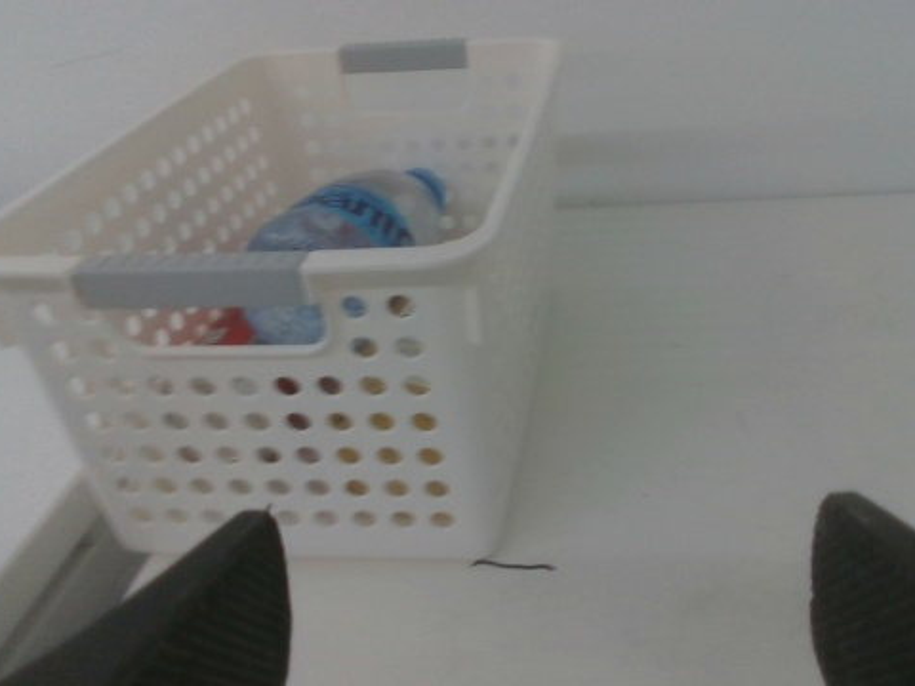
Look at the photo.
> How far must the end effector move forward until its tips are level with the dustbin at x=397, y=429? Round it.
roughly 6 in
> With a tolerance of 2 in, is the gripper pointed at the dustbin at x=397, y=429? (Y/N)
N
